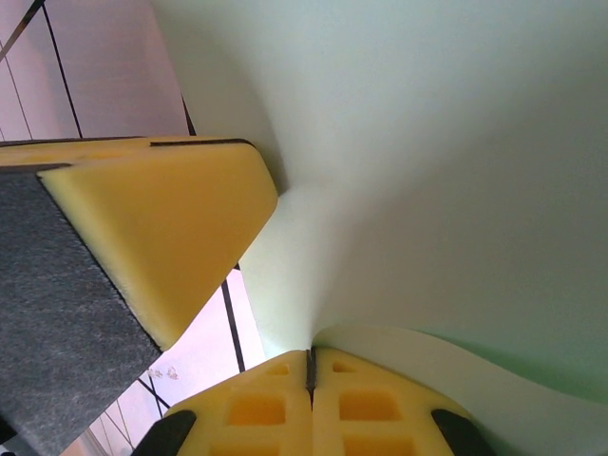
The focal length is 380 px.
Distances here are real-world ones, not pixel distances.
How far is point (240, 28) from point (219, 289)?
7.5cm

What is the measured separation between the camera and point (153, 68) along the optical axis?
109mm

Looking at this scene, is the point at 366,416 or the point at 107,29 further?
the point at 107,29

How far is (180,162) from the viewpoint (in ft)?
0.211

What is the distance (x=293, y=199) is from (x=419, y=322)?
3.7 cm

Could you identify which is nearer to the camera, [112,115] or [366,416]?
[366,416]

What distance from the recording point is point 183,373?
0.548 feet

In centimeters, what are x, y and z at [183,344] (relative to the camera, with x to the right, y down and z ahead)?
(-5.0, 4.7, 15.6)

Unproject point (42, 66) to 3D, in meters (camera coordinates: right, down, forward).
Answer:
(-0.127, -0.080, 0.180)

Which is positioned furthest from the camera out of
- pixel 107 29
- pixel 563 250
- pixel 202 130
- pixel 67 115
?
pixel 67 115

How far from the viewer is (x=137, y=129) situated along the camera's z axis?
12.8 centimetres

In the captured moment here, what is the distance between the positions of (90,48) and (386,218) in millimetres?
132

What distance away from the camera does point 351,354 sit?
0.085m

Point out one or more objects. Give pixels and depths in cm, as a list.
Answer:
- paper (427, 142): 5.9 cm

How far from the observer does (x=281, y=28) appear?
72 millimetres

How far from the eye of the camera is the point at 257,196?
0.259 ft

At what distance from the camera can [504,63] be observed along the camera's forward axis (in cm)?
4.8

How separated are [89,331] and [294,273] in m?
0.045
